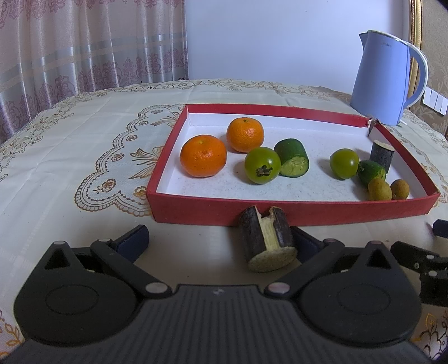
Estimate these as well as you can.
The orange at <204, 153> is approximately 44 mm in width.
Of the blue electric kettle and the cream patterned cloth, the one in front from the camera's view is the cream patterned cloth.
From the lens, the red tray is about 149 mm away.
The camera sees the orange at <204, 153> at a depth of 191 mm.
